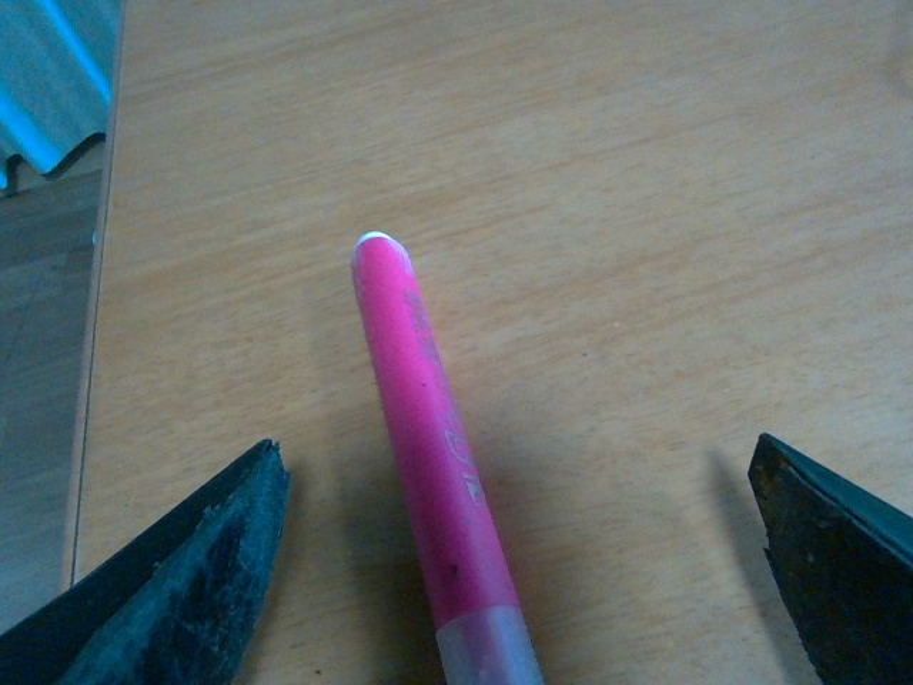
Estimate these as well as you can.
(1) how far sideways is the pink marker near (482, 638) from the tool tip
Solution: Looks like 0.6 cm to the left.
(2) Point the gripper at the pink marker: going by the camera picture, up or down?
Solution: The answer is down.
